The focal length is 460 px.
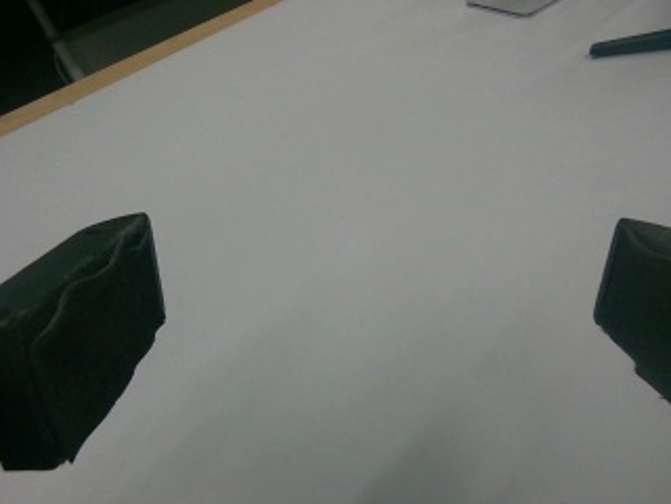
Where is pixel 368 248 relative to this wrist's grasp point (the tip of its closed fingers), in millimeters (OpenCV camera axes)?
(2, -3, 84)

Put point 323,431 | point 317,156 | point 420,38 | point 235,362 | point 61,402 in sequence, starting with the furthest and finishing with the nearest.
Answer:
point 420,38 → point 317,156 → point 235,362 → point 323,431 → point 61,402

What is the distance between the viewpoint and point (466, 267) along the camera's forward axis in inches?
7.05

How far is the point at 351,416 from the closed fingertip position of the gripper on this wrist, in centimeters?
6.2

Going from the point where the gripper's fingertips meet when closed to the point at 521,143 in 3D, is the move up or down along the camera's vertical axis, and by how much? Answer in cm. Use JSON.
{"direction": "up", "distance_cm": 5.7}

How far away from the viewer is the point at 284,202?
228 mm

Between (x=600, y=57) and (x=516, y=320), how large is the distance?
205mm

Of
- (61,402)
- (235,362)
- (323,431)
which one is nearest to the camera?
(61,402)

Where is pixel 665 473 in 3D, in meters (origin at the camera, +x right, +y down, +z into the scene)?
(0.089, 0.060, 0.119)

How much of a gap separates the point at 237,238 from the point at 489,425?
0.444 ft

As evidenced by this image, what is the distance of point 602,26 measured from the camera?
297mm

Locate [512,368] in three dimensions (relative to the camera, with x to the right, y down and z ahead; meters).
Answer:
(0.058, 0.038, 0.147)

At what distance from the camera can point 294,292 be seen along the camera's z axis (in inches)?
7.32

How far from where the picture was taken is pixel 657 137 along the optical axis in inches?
8.32

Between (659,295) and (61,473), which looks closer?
(659,295)

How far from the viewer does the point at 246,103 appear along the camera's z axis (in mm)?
308

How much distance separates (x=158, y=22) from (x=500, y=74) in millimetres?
1675

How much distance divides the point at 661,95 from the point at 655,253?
0.708 feet

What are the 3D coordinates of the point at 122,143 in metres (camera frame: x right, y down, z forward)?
(-0.139, -0.071, 0.300)

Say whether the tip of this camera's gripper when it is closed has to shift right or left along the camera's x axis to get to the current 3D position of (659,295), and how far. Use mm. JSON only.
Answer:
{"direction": "right", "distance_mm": 41}

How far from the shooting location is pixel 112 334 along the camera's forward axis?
72mm

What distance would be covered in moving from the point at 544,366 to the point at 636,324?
2.89 inches

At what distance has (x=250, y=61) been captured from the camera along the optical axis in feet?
1.166

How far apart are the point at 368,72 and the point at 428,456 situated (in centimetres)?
25.3

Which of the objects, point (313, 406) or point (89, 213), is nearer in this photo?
point (313, 406)

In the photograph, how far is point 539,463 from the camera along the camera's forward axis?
0.127 metres
